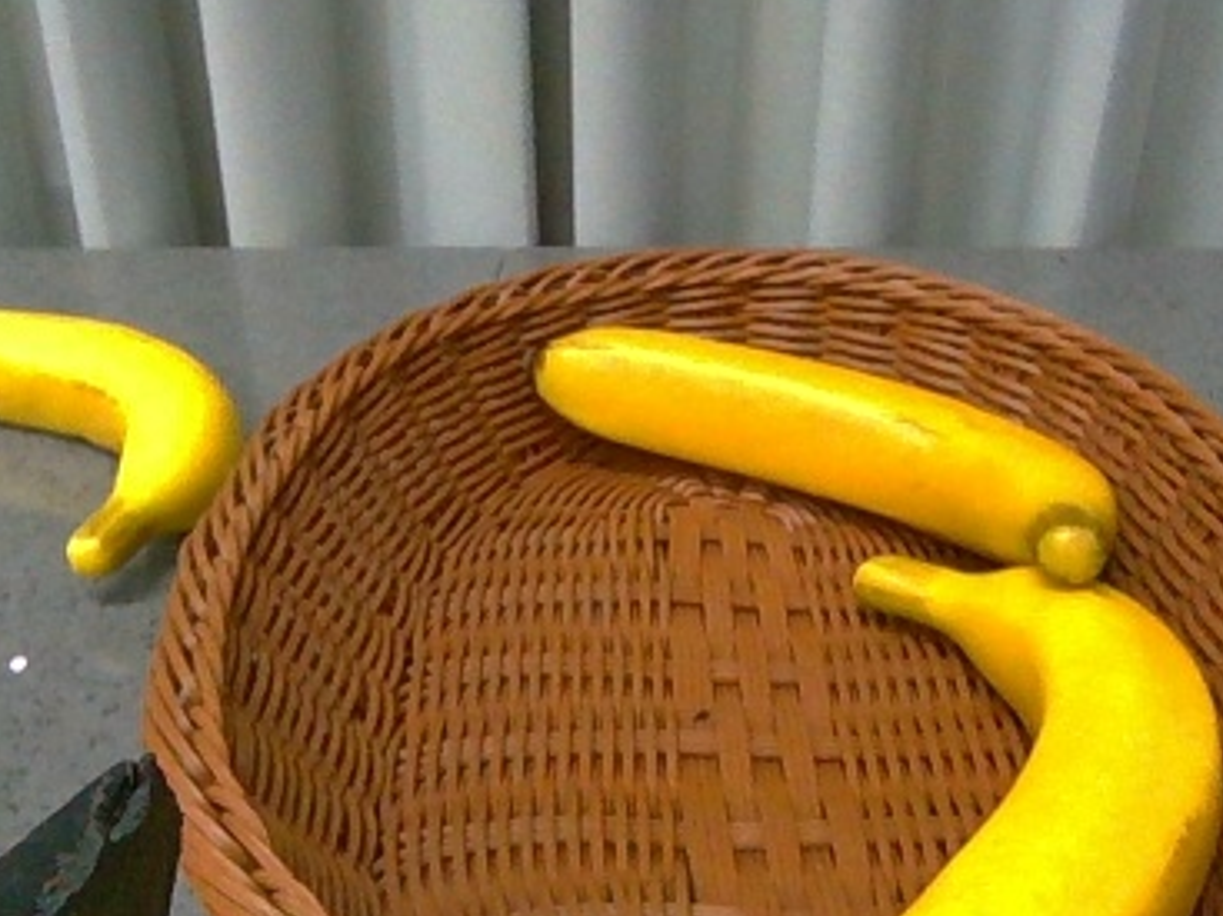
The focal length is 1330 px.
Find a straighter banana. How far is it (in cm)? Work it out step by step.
Pixel: (831, 431)
Edge pixels: (551, 344), (1118, 529)
Span in pixels = √((1118 − 551)² + (529 − 344)²) = 596 px
Actual span ≈ 17.5 cm
Distance from the camera = focal length × actual span ÷ span in pixels = 1330 × 17.5 ÷ 596 = 39.1 cm
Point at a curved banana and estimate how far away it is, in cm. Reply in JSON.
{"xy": [1048, 854], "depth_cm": 24.2}
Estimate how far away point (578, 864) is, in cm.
28.7
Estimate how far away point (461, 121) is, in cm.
63.6
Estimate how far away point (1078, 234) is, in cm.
64.3
